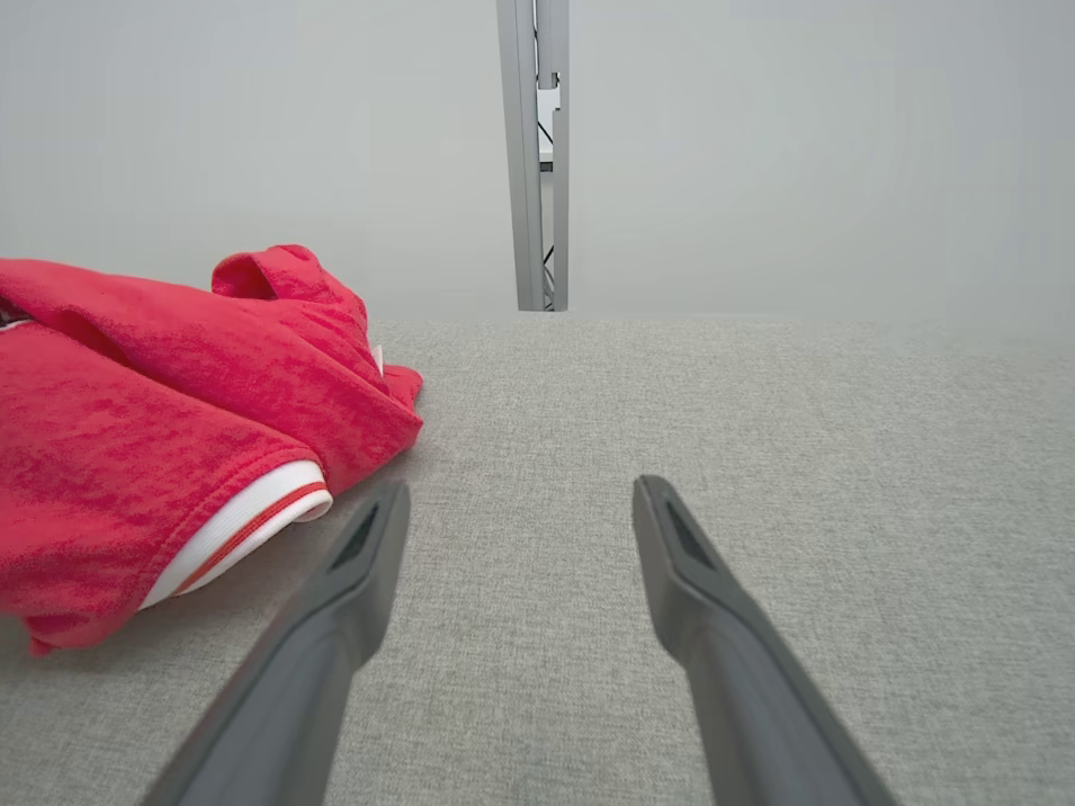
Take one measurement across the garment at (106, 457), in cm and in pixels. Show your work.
Physical span: about 11.3 cm
Endpoints: (102, 273), (110, 631)
Apparent span = sqrt((110 - 102)^2 + (631 - 273)^2) = 358 px
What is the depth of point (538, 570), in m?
0.203
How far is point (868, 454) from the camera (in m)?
0.251
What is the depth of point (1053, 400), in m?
0.292
